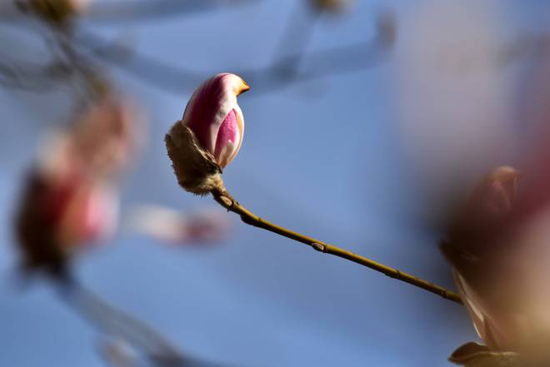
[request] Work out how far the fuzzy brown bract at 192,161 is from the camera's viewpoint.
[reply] 37.9 centimeters
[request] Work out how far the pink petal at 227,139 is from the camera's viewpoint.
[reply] 38.9 centimeters
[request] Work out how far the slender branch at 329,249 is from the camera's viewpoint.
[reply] 36.0 centimeters
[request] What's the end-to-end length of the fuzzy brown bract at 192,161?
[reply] 3.2 centimeters
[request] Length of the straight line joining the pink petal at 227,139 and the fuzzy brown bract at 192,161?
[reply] 2.0 centimeters
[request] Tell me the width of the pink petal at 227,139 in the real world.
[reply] 1.0 centimeters
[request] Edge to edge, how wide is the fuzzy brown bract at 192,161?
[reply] 1.7 centimeters
